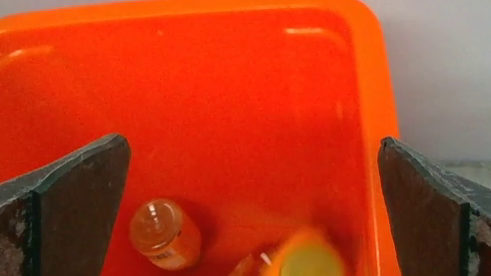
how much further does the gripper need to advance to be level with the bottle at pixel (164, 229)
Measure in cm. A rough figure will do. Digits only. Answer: 10
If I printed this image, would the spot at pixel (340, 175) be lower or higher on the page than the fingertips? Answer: lower
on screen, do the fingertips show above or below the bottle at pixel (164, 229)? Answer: above
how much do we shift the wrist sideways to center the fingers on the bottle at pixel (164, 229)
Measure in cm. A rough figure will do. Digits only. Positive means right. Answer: -11
